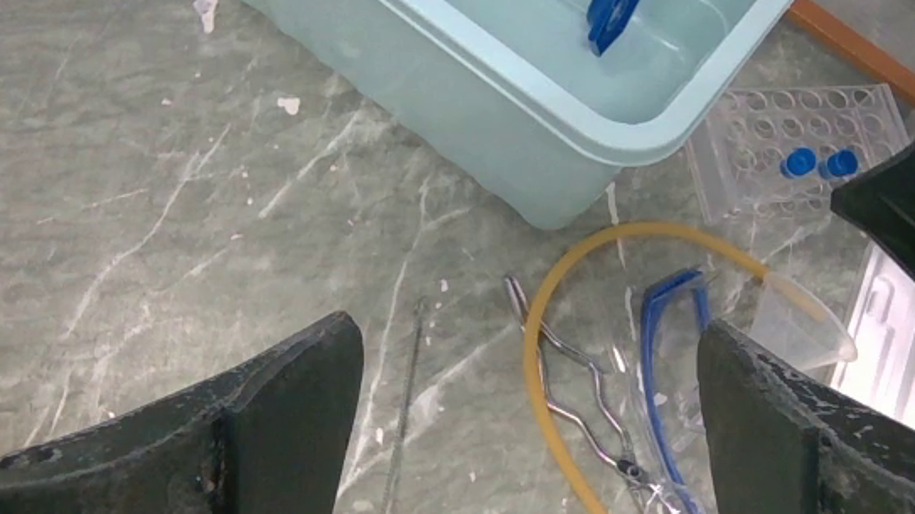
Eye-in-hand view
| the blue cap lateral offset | right: 1.4 inches |
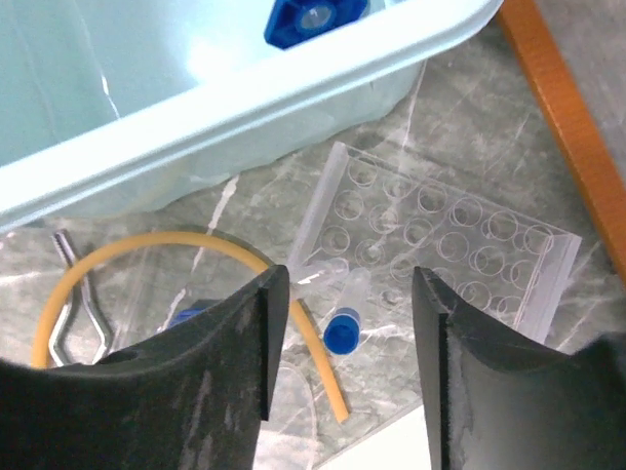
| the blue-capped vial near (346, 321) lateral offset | left: 0.1 inches |
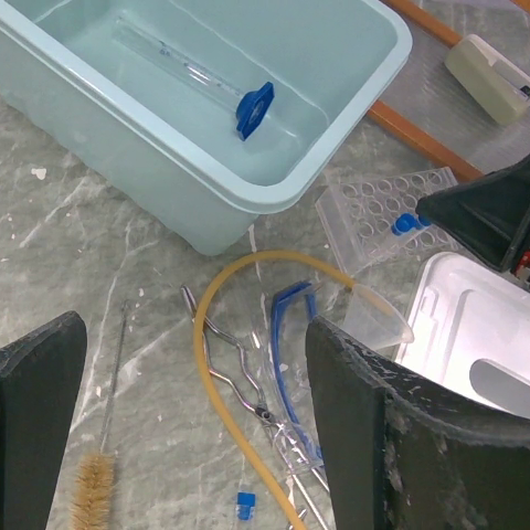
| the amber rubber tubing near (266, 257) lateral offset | right: 1.9 inches |
